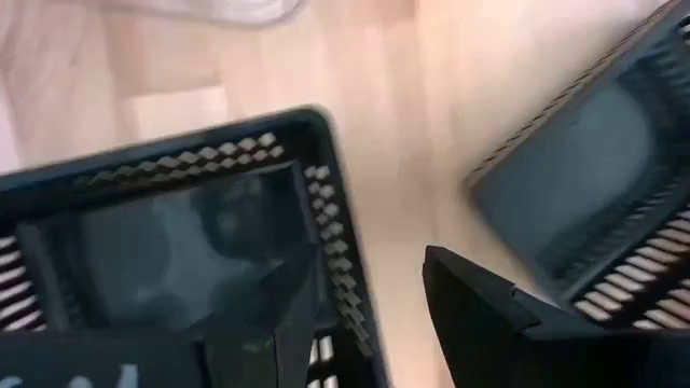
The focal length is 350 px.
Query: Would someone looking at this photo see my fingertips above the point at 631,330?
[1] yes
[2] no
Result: [1]
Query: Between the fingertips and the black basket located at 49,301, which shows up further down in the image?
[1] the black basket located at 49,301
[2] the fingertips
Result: [1]
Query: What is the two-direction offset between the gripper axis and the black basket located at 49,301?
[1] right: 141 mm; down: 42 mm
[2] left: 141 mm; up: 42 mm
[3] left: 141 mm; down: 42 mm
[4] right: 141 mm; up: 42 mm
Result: [3]
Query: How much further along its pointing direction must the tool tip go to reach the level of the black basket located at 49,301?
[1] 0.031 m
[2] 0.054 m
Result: [1]
